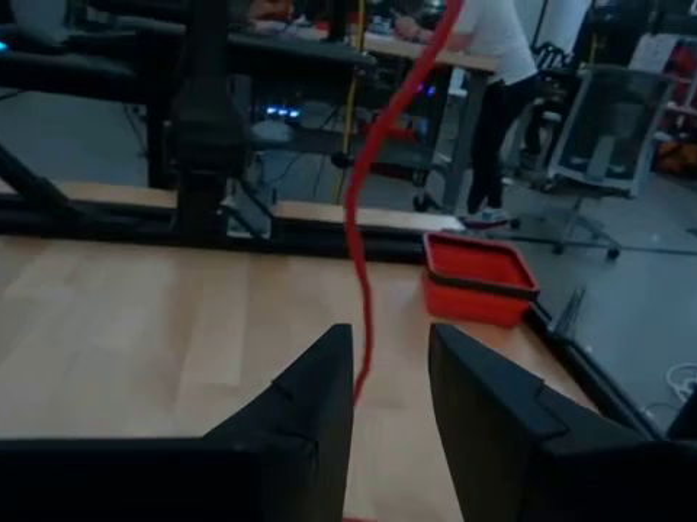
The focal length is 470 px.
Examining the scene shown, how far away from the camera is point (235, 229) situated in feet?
1.809

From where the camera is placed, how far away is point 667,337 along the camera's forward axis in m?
2.072

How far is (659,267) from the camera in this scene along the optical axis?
2.796 metres

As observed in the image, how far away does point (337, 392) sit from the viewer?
75 millimetres

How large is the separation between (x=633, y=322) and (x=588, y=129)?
115.1 cm

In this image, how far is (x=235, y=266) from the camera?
514 millimetres

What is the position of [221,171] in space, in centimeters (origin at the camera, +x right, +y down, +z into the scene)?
(-13.9, -9.7, 51.3)

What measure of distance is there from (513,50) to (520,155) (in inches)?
62.56

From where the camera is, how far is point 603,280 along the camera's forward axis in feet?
8.214

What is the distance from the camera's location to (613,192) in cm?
265.3

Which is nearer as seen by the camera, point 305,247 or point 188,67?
point 188,67

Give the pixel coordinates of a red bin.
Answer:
[477,276]

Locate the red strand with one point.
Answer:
[357,248]

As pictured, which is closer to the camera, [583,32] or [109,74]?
[109,74]

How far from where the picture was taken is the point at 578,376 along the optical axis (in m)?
0.420

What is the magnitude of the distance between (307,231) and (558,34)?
4196 mm

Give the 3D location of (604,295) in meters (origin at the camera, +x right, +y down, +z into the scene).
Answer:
(1.282, 0.171, 2.348)

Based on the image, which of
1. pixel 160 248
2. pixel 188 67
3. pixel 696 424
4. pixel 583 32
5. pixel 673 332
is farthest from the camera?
pixel 583 32

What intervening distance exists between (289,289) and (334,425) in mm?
423
